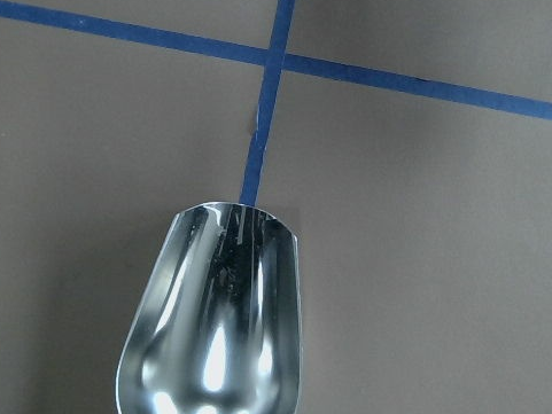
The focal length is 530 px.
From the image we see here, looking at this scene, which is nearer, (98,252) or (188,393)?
(188,393)

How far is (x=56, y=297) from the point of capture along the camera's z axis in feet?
1.026

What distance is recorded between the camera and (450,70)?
0.323 m

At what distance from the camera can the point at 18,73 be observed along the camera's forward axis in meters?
0.315

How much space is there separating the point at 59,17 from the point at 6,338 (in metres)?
0.195

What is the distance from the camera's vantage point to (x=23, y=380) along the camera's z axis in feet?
1.020

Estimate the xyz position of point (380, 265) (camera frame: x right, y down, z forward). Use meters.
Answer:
(0.062, 0.035, 0.319)

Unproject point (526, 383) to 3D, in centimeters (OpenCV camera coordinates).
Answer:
(15.0, 10.6, 32.0)

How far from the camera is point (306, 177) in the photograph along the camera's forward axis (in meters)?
0.319

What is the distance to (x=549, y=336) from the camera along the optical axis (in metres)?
0.321

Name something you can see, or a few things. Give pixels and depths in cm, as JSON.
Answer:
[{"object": "empty metal scoop", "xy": [214, 348], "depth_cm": 29.2}]

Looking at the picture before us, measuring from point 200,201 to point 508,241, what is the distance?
0.186 metres

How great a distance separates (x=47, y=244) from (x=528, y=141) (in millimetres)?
294

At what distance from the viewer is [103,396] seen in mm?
312

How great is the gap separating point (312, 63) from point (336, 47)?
17mm

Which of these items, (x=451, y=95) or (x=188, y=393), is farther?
(x=451, y=95)

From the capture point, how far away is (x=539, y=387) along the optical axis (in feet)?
1.050
